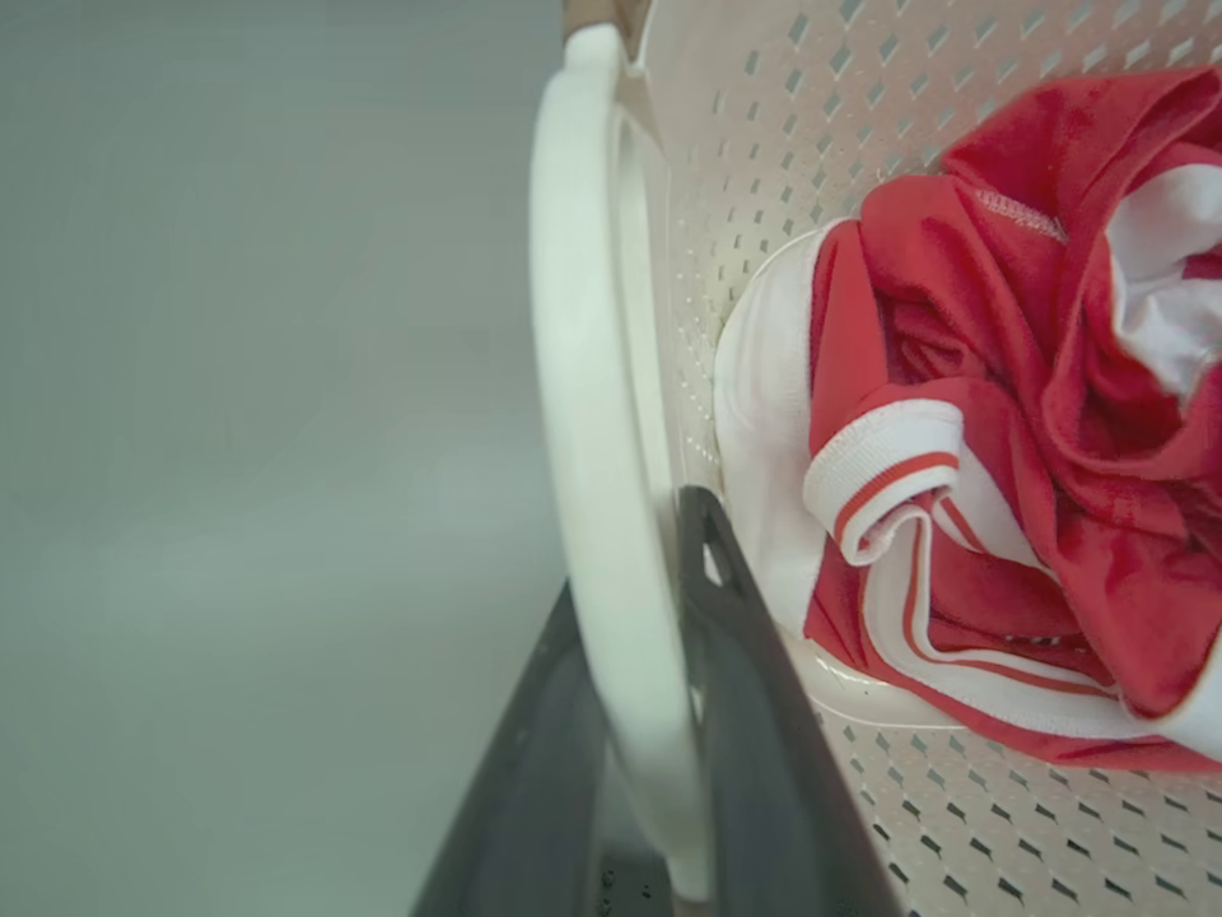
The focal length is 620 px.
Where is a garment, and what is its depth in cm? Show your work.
Position in the image: (1101, 364)
Edge pixels: (1090, 79), (1090, 762)
Size in pixels = 762 − 79 = 683 px
Real size ≈ 19.1 cm
Distance from the camera = focal length × real size / size in pixels = 620 × 19.1 / 683 = 17.3 cm
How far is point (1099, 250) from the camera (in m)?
0.16
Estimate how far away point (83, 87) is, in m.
0.35
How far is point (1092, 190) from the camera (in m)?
0.16
